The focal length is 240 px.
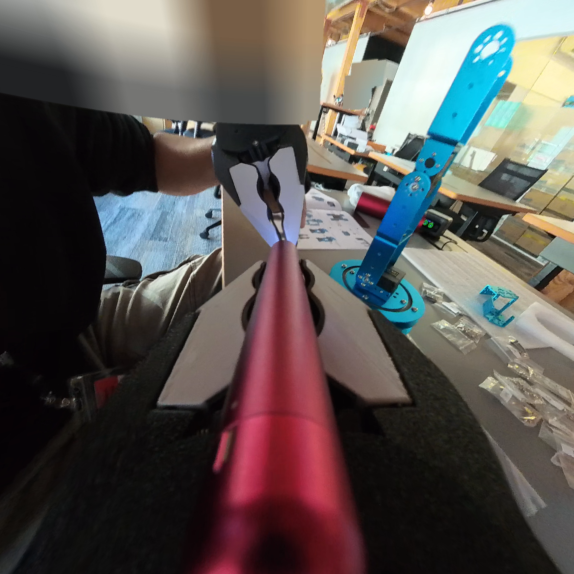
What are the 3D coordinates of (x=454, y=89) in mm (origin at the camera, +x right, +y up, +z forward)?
(124, 146, 178)

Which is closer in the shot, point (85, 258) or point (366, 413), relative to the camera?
point (366, 413)

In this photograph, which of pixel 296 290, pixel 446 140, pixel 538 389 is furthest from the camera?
pixel 538 389

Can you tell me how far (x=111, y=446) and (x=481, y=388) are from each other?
0.395 m

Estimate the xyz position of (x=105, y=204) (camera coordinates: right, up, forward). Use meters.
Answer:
(-1.480, 0.669, 1.963)

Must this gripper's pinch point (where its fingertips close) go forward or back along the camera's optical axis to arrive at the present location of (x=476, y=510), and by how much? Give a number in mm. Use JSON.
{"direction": "back", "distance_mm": 110}

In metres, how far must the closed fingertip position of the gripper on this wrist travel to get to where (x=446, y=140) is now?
0.171

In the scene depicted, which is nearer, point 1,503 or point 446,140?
point 446,140

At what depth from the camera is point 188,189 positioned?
15.08 inches

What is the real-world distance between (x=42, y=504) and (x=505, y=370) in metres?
0.576

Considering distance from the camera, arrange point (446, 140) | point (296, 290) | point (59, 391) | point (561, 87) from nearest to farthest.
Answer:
1. point (296, 290)
2. point (446, 140)
3. point (59, 391)
4. point (561, 87)

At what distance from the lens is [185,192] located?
391mm

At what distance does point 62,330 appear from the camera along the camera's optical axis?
29.1cm

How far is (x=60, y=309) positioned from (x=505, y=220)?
514.4 cm

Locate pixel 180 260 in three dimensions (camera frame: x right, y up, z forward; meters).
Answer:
(-0.711, 0.179, 1.607)

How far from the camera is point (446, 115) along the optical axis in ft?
0.609

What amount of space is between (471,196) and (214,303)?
77.89 inches

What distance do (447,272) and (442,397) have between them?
1.927 feet

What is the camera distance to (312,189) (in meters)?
0.832

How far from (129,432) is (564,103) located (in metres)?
5.452

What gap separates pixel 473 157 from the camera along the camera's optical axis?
4.232 meters

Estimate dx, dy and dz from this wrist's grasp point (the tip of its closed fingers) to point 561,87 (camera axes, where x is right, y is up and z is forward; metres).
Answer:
(3.677, 2.660, 3.072)

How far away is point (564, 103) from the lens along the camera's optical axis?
3184 millimetres

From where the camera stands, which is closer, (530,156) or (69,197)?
(69,197)

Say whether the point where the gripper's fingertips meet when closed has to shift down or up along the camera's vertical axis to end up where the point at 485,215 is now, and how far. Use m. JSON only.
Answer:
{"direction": "up", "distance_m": 0.589}

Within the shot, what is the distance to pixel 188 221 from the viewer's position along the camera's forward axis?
2057 mm

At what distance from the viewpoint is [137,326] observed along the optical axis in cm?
42.3
